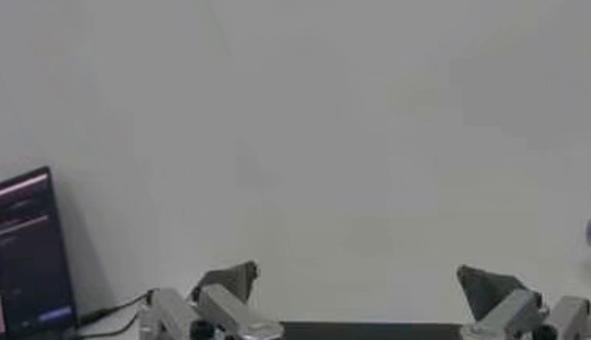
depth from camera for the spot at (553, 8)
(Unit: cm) 66.7 centimeters
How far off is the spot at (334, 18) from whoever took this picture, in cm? 74.2 centimeters
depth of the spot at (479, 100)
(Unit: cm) 70.6 centimeters
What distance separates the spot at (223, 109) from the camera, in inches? 31.4 inches
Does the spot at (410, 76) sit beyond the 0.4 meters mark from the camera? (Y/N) Y
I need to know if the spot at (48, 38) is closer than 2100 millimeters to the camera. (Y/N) Y
